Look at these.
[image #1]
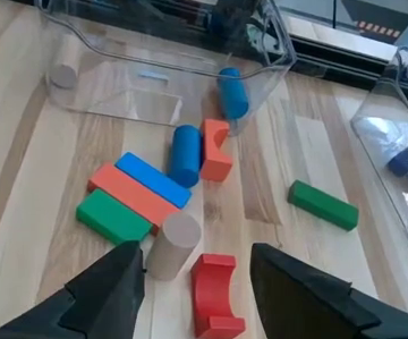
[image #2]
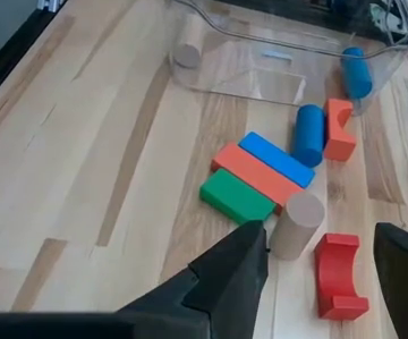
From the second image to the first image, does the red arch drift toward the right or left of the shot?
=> left
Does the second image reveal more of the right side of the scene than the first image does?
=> no
